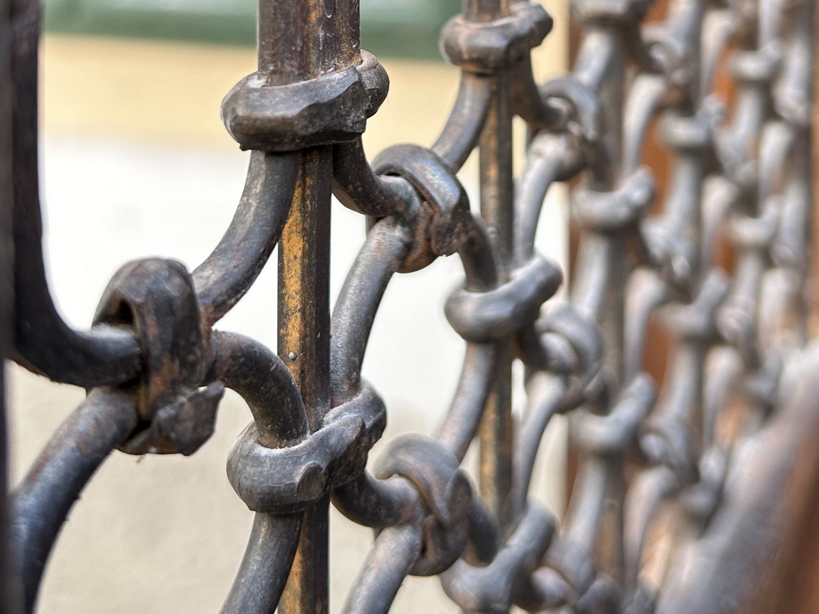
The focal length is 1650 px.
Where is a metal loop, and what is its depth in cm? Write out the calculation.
Pixel: (165, 354)
Endpoints: (145, 260), (186, 454)
Size in pixels = sqrt((186 - 145)^2 + (454 - 260)^2) = 198 px
Actual size: about 4.4 cm
Distance = focal length * actual size / size in pixels = 1650 * 4.4 / 198 = 36.7 cm
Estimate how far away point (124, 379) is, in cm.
36.2
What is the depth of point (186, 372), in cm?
36.8
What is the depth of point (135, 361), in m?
0.362
